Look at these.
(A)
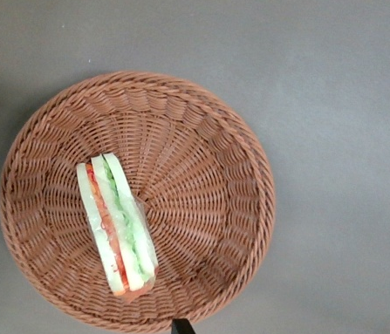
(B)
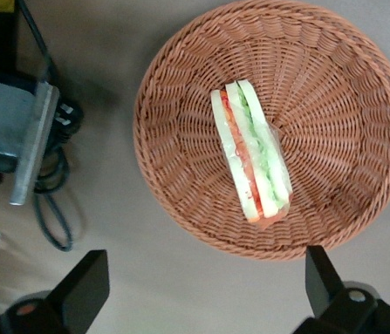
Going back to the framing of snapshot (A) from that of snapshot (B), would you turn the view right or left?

right

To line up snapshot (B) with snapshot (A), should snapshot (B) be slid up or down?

down

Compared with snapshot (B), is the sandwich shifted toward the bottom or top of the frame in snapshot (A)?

bottom

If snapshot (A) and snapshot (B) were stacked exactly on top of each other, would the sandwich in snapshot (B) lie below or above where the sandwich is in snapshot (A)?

above

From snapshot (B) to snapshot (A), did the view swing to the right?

yes

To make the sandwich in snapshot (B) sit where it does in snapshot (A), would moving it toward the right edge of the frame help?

no

